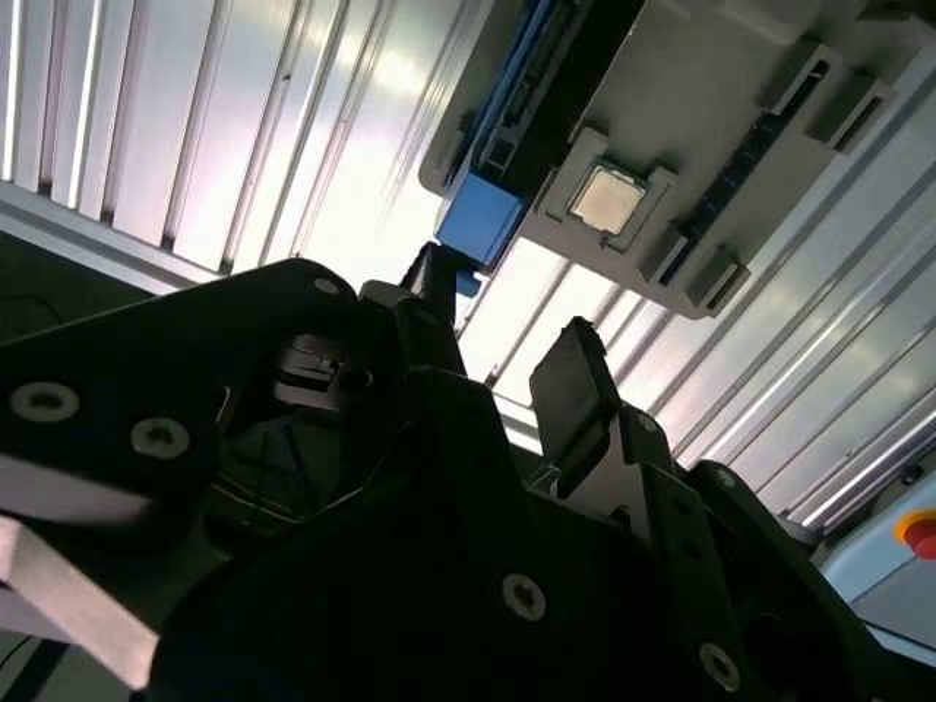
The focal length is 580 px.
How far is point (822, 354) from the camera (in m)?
0.399
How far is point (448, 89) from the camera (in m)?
0.324
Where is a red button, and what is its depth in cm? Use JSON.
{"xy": [922, 533], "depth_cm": 41.0}
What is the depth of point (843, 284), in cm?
37.3
